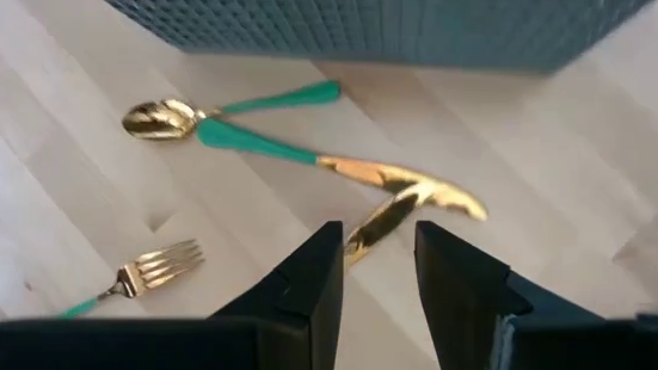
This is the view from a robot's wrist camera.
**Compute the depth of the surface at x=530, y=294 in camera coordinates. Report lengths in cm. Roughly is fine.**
6 centimeters.

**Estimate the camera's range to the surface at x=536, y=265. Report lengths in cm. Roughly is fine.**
27 centimeters.

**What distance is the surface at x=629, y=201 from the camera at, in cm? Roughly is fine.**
26 centimeters.

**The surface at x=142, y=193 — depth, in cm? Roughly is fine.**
33 centimeters.

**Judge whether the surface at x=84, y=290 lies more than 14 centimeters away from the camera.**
Yes.

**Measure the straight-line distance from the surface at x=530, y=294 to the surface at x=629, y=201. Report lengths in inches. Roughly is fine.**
10 inches.

